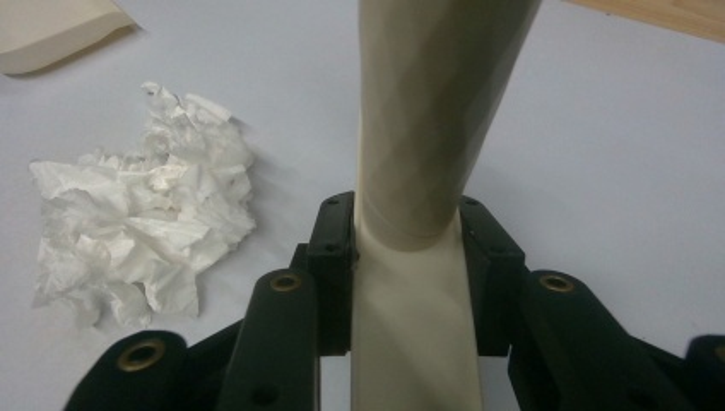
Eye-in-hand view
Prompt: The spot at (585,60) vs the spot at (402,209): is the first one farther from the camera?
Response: Yes.

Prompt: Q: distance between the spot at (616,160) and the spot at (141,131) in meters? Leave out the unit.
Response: 0.285

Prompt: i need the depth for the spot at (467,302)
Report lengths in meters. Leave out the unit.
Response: 0.079

